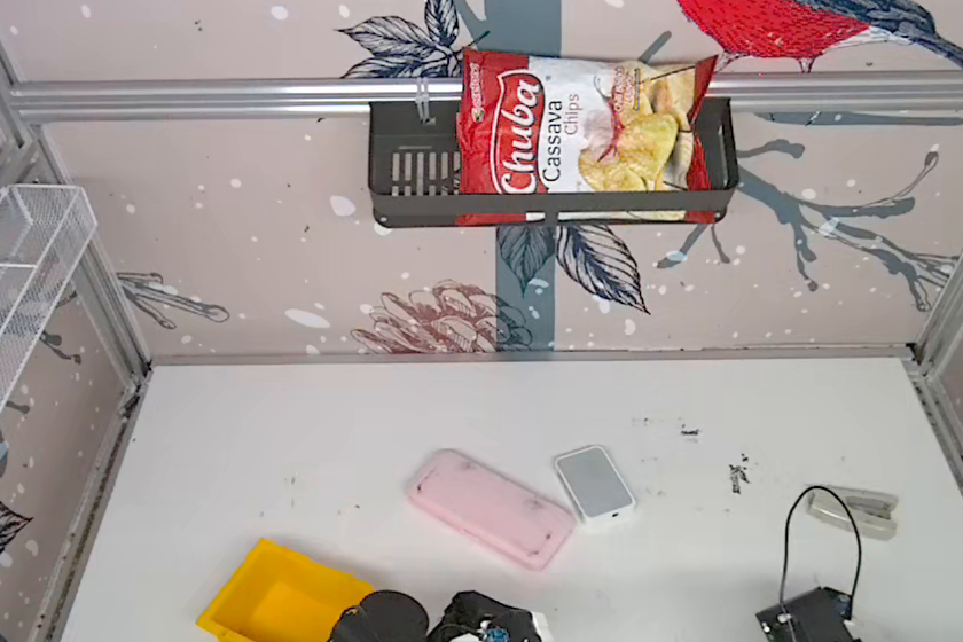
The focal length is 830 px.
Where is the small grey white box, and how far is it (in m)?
(595, 487), 1.062 m
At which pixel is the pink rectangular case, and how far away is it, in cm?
(519, 522), 102.8 cm
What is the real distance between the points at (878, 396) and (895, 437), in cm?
8.1
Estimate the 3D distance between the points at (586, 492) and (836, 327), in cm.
49.5
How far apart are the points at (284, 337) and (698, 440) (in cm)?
62.3
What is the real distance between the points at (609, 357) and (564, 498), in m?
0.292
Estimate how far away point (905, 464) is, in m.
1.114
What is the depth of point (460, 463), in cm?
107.9
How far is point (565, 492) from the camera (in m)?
1.069
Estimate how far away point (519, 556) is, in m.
0.992
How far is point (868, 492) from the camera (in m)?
1.075
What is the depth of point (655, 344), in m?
1.269
